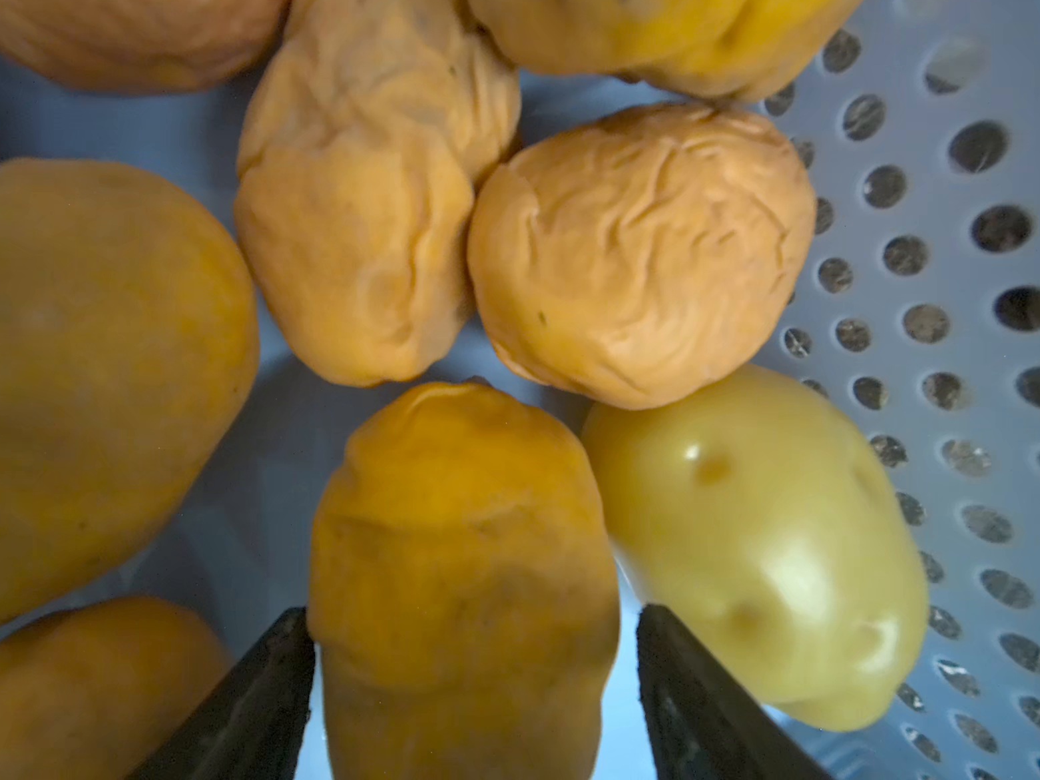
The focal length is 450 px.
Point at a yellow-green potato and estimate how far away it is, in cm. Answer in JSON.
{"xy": [754, 548], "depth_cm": 9.2}
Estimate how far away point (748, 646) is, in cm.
9.7
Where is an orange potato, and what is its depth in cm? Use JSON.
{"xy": [465, 535], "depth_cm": 7.4}
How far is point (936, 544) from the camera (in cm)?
11.0
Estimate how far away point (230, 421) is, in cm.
8.6
